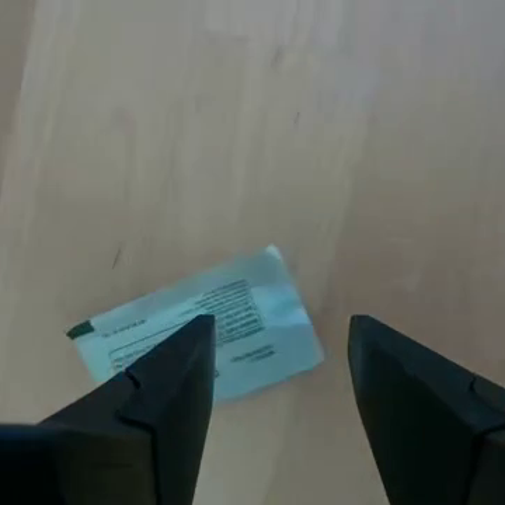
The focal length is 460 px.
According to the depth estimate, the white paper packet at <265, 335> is 12.0 cm from the camera.
